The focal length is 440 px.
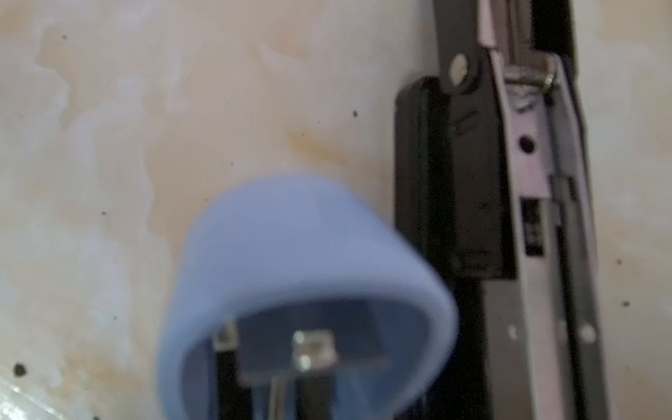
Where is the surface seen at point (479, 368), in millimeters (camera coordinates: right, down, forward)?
(28, 30, 96)

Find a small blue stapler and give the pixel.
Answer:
(291, 246)

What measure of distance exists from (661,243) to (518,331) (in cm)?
7.0

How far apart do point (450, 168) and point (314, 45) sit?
0.151 feet

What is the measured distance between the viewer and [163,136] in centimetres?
10.3

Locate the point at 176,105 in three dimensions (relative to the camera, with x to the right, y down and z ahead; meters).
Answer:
(-0.040, -0.024, 0.105)

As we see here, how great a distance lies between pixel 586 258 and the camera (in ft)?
0.309

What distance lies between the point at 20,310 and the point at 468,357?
9.8 centimetres

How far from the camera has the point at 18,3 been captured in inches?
3.83

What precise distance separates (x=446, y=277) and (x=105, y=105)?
8.9 cm

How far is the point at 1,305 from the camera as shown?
0.089 meters

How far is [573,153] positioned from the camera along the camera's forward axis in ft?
0.319

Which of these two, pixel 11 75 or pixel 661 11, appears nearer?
pixel 11 75

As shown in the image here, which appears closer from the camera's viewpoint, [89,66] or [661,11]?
[89,66]

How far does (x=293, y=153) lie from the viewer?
111mm

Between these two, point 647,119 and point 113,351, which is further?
point 647,119

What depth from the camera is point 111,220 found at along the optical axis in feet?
0.321

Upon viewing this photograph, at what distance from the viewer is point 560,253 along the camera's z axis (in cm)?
9.4
